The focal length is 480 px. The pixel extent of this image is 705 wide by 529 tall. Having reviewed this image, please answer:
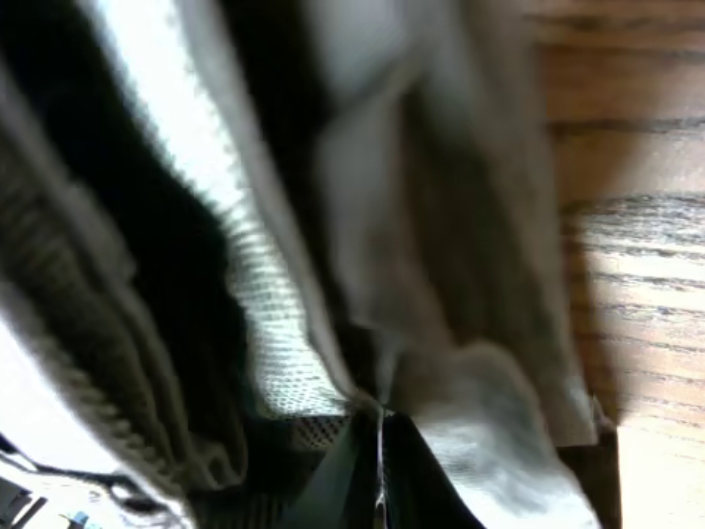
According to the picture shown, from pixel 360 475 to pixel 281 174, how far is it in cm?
4.5

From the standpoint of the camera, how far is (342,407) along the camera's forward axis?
100 millimetres

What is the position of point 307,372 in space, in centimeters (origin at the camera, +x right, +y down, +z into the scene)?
(-0.9, 2.1, 9.4)

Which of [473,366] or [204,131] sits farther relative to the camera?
[473,366]

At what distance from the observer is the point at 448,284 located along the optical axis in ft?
0.26

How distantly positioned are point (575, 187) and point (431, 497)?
0.05 m

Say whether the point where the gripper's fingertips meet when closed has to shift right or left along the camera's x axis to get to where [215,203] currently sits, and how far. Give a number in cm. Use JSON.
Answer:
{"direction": "left", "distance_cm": 2.6}

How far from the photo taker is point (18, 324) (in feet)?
0.23

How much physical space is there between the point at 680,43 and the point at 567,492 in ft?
0.33

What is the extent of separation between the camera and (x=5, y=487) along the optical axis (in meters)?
0.30

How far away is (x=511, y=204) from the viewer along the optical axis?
70 mm

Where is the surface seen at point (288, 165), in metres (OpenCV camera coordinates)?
(-0.009, -0.014, 0.069)

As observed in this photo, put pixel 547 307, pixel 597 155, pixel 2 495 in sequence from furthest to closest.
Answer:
pixel 2 495 > pixel 547 307 > pixel 597 155

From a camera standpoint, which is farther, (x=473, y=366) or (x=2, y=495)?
(x=2, y=495)

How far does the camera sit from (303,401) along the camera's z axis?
0.10m

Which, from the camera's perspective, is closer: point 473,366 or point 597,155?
point 597,155

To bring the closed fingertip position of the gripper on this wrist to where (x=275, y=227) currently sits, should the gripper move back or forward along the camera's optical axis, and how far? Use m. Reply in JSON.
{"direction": "back", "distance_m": 0.021}

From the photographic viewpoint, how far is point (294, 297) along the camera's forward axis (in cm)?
8.1

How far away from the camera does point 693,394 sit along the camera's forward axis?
8.9cm

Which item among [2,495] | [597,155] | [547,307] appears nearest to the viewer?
[597,155]

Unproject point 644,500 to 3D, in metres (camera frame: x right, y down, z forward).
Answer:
(0.084, 0.068, 0.131)

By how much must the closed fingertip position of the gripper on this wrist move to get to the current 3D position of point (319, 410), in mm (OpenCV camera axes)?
(-12, -4, 7)

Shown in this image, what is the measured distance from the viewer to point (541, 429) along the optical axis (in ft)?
0.32

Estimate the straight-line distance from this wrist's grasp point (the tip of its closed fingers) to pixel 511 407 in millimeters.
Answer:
28

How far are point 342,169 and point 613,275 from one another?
0.05 metres

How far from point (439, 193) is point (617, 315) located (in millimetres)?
41
